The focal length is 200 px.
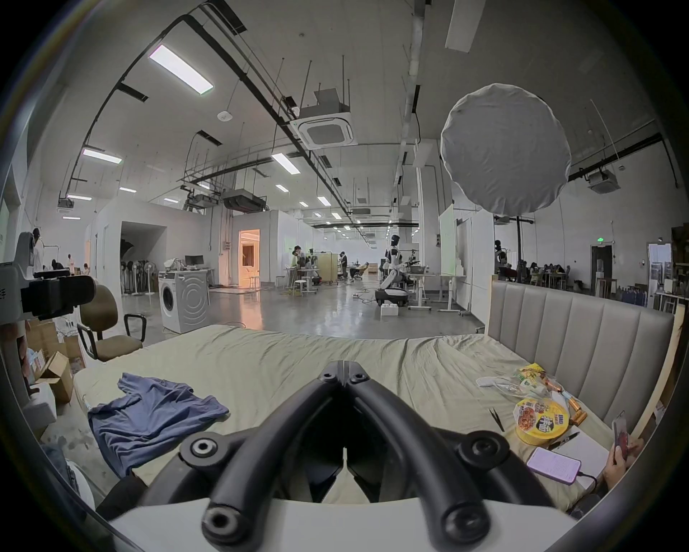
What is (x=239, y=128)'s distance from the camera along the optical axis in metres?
4.69

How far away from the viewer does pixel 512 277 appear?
2.88 meters

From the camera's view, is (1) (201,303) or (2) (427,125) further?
(2) (427,125)

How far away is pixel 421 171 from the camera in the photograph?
5765mm

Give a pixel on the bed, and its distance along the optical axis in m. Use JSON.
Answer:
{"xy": [261, 358], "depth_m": 0.873}

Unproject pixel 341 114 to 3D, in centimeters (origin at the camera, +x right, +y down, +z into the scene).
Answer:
(-5.2, -252.9, 254.4)

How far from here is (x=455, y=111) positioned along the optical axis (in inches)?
30.50

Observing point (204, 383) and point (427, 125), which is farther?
point (427, 125)

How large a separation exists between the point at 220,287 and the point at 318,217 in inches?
188.66

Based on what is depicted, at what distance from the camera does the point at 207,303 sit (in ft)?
8.39

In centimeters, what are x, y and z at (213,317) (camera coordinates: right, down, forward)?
(-245.2, 77.2, 324.7)

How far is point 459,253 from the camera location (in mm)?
3915

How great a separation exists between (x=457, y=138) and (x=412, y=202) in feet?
22.75

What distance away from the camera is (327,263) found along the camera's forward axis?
25.477 feet

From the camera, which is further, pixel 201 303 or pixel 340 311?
pixel 340 311

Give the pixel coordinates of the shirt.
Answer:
(153, 414)

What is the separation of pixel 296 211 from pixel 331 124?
18.302 feet

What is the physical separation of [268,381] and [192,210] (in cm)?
898.3

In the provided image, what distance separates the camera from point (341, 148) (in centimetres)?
637.3
